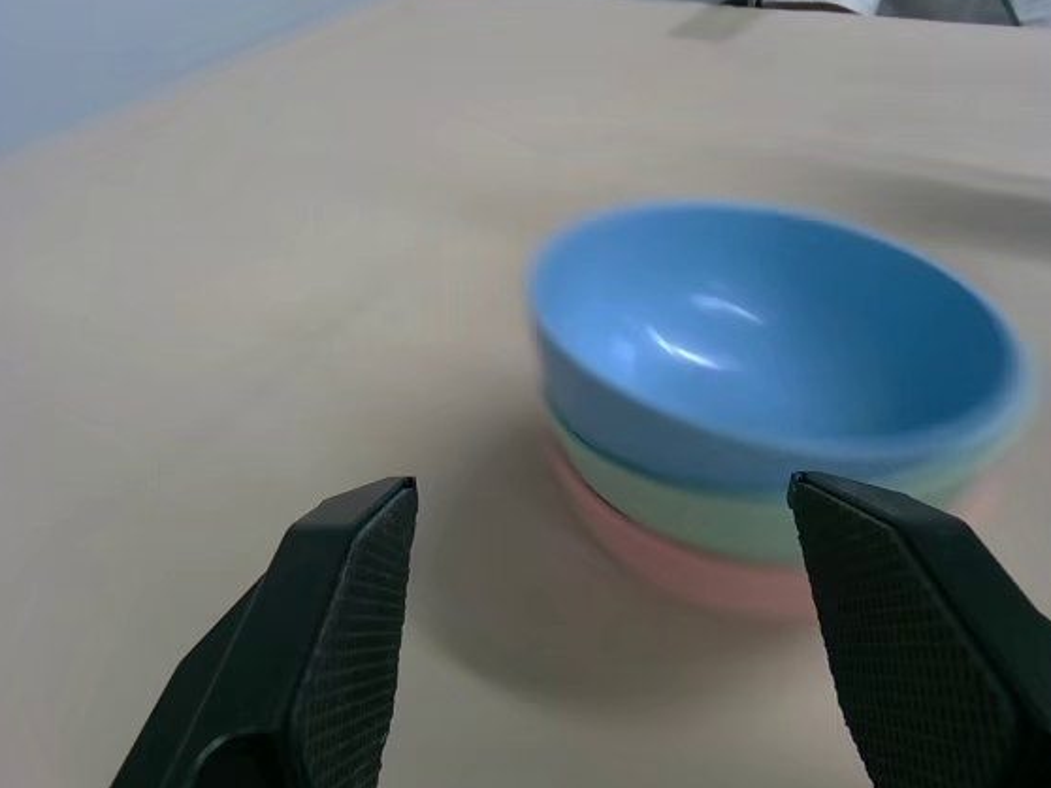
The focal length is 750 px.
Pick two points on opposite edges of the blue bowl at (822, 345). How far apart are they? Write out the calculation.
True size ≈ 13.1 cm
Edges: (539, 345), (1019, 345)
Size in the image = 1019 − 539 = 480 px
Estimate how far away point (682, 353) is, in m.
0.267
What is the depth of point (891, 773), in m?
0.075
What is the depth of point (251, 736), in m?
0.057
